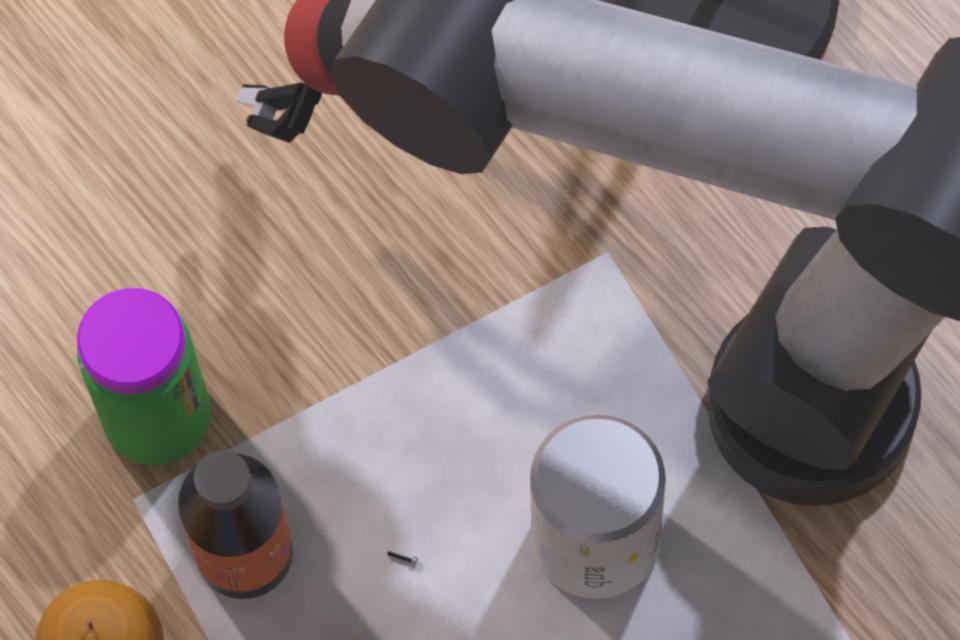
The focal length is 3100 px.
Q1. Estimate how far the can at <597, 506> lies from the jar at <143, 376> in the physical scene.
A. 0.26 meters B. 0.64 meters C. 0.41 meters
A1. A. 0.26 meters

Q2. Quick one: depth of the can at <597, 506>?
A. 0.80 meters B. 1.68 meters C. 3.54 meters
A2. B. 1.68 meters

Q3. Measure pixel <512, 74> to the bottle at <236, 525>, straight line.
A. 0.33 meters B. 0.52 meters
A3. A. 0.33 meters

Q4. Estimate how far from the lens the jar at <143, 376> is.
A. 0.87 meters B. 1.70 meters
A4. B. 1.70 meters

